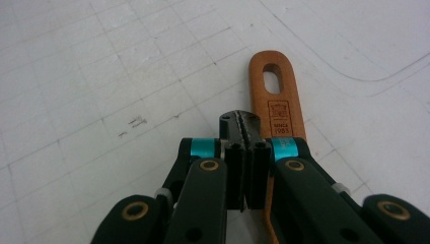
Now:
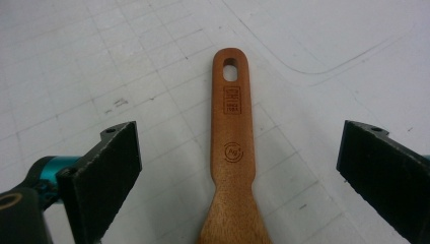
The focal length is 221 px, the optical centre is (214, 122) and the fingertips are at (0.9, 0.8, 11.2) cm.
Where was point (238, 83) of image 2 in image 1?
[285, 97]
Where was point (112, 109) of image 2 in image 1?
[127, 131]
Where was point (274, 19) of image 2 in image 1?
[315, 15]
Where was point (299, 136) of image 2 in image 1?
[365, 163]
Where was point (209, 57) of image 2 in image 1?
[242, 62]
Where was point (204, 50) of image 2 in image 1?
[235, 53]
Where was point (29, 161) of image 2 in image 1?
[25, 202]
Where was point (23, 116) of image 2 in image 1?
[16, 142]
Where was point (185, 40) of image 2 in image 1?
[211, 41]
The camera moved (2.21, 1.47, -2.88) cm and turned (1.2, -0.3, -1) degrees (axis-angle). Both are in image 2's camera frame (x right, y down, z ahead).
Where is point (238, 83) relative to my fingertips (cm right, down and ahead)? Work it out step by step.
Same point in image 1: (285, 97)
Lens distortion: small
Without the rotation = (285, 97) rotated by (-1.2, 0.3, 1) degrees = (287, 103)
Parallax in x = 287 − 238 = 49 px
Pixels from centre = 287 − 214 = 73 px
Depth = (focal length × move right − pixels from centre × move ahead) / parallax = (221 × 2.21 − 73 × (-2.88)) / 49 = (488.41 − (-210.24)) / 49 = 698.65 / 49 = 14.3 cm
Right of the camera = (x − centre x) × depth / focal length = (238 − 214) × 14.3 / 221 = 1.6 cm
Down from the camera = (y − centre y) × depth / focal length = (83 − 122) × 14.3 / 221 = -2.5 cm
From the fingertips = (right, down, depth) − fingertips = (1.6, -2.5, 14.3) − (0.9, 0.8, 11.2) = (0.7, -3.3, 3.1) cm
Between the fingers? no
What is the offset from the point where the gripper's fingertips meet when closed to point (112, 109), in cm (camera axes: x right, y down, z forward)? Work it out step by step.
Same point in image 1: (127, 131)
Lens distortion: small
Without the rotation = (127, 131) rotated by (-1.2, 0.3, 1) degrees = (128, 134)
Parallax in y = 134 − 109 = 25 px
Pixels from centre = 134 − 122 = 12 px
Depth = (focal length × move down − pixels from centre × move ahead) / parallax = (221 × 1.47 − 12 × (-2.88)) / 25 = (324.87 − (-34.56)) / 25 = 359.43 / 25 = 14.4 cm
Right of the camera = (x − centre x) × depth / focal length = (112 − 214) × 14.4 / 221 = -6.6 cm
Down from the camera = (y − centre y) × depth / focal length = (109 − 122) × 14.4 / 221 = -0.8 cm
From the fingertips = (right, down, depth) − fingertips = (-6.6, -0.8, 14.4) − (0.9, 0.8, 11.2) = (-7.5, -1.6, 3.2) cm
Between the fingers? no
